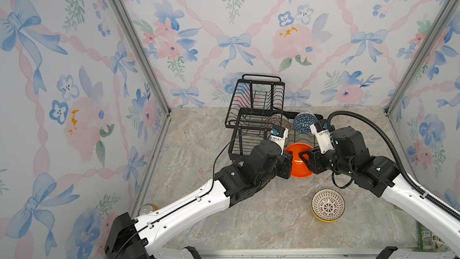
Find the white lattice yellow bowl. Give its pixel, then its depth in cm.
(327, 205), 86.8 cm
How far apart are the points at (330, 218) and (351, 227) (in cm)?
9.8
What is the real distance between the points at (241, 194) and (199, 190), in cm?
9.2
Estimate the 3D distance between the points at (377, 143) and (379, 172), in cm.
65.0
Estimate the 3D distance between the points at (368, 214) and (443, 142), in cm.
40.4
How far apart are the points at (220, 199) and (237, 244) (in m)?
0.41
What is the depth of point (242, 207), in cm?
89.9
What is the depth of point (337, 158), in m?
0.61
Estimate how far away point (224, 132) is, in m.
1.13
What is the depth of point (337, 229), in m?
0.85
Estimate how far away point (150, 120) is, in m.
1.12
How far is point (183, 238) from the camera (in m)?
0.82
